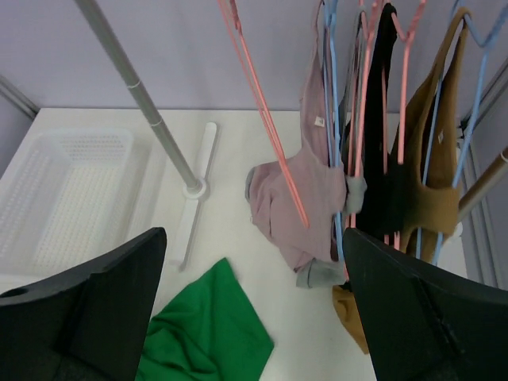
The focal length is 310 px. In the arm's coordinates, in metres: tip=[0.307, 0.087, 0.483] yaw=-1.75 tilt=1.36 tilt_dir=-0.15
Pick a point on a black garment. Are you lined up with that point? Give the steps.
Black garment: at (379, 217)
Going straight down, the gripper lands at: (290, 326)
Offset right in the image ≈ 0.099 m
Offset up in the image ≈ 0.063 m
Image right, in the arm's axes = (cos(yaw), sin(yaw)) = (cos(-1.75), sin(-1.75)) = (-0.178, -0.984)
Image up, in the arm's axes = (-sin(yaw), cos(yaw)) = (0.984, -0.178)
Move = offset right · image right + offset up · image up = 0.099 · (-0.178, -0.984) + 0.063 · (0.984, -0.178) = (0.044, -0.109) m
New position = tip + move = (0.307, 0.087) + (0.044, -0.109) = (0.351, -0.022) m
Distance to move = √(0.044² + (-0.109)²) = 0.118 m
Lined up (within 0.02 m)? 0.118 ≥ 0.02, so no
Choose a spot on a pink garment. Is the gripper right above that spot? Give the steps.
Pink garment: at (330, 190)
Going straight down, the gripper lands at: (290, 326)
Offset right in the image ≈ 0.057 m
Offset up in the image ≈ 0.092 m
Image right, in the arm's axes = (cos(yaw), sin(yaw)) = (cos(-1.75), sin(-1.75)) = (-0.178, -0.984)
Image up, in the arm's axes = (-sin(yaw), cos(yaw)) = (0.984, -0.178)
Move = offset right · image right + offset up · image up = 0.057 · (-0.178, -0.984) + 0.092 · (0.984, -0.178) = (0.080, -0.072) m
New position = tip + move = (0.307, 0.087) + (0.080, -0.072) = (0.387, 0.015) m
Distance to move = √(0.080² + (-0.072)²) = 0.108 m
Lined up (within 0.02 m)? 0.108 ≥ 0.02, so no
